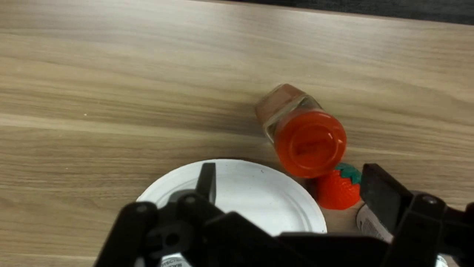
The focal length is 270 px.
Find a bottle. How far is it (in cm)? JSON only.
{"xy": [305, 132], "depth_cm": 16.5}
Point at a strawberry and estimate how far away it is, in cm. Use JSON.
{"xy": [338, 186], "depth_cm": 25.5}
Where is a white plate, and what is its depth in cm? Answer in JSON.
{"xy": [259, 193], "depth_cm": 29.4}
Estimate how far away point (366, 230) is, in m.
0.29
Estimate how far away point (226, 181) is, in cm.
28.7
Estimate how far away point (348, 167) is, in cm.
26.4
